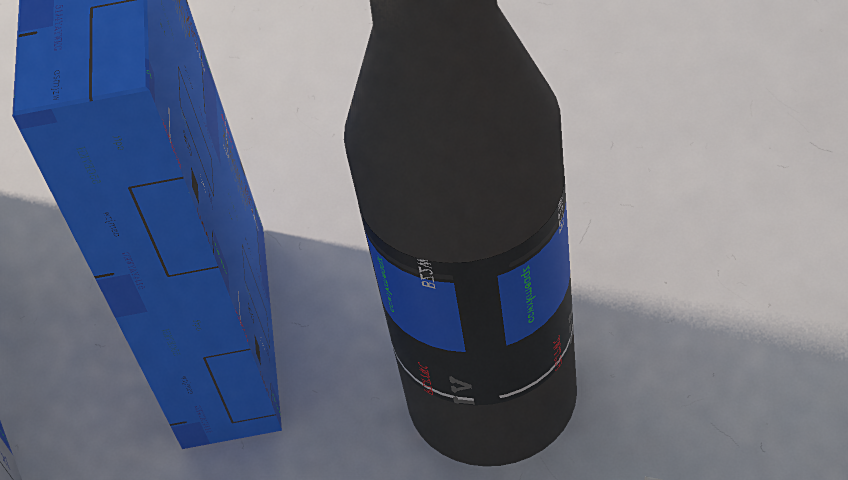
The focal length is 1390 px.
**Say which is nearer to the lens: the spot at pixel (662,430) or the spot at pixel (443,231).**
the spot at pixel (443,231)

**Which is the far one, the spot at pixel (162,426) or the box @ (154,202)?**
the spot at pixel (162,426)

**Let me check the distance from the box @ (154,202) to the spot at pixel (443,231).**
3.2 inches

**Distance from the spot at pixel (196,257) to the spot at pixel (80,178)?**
1.9 inches

